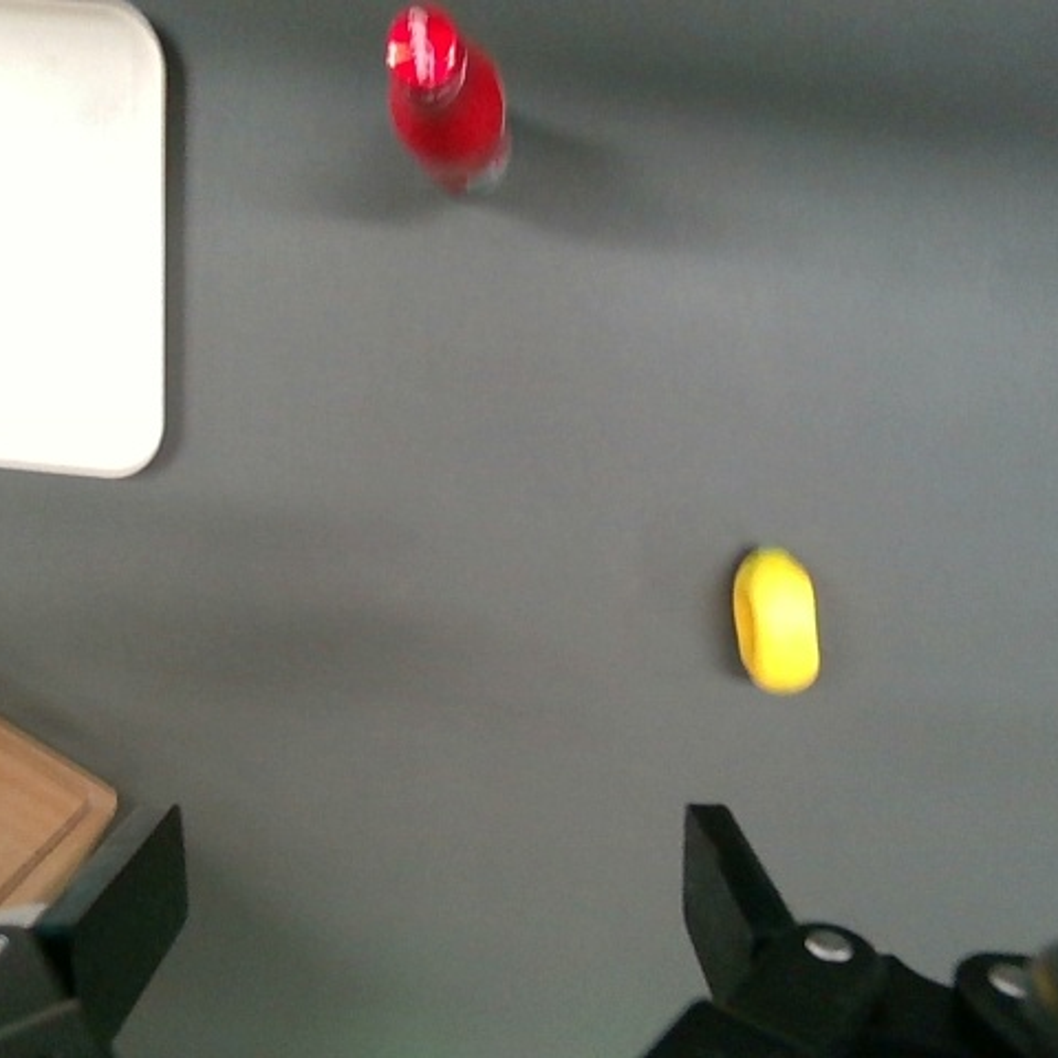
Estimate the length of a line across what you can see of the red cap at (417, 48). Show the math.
Real size: about 2.8 cm
Endpoints: (386, 48), (461, 48)
Size in the image = 461 - 386 = 75 px
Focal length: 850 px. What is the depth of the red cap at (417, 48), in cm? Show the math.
Distance from the camera = focal length * real size / size in the image = 850 * 2.8 / 75 = 31.7 cm
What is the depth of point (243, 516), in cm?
53.3
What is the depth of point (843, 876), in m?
0.57
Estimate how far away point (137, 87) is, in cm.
47.8
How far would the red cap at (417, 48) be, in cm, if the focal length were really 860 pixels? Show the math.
Distance from the camera = focal length * real size / size in the image = 860 * 2.8 / 75 = 32.1 cm
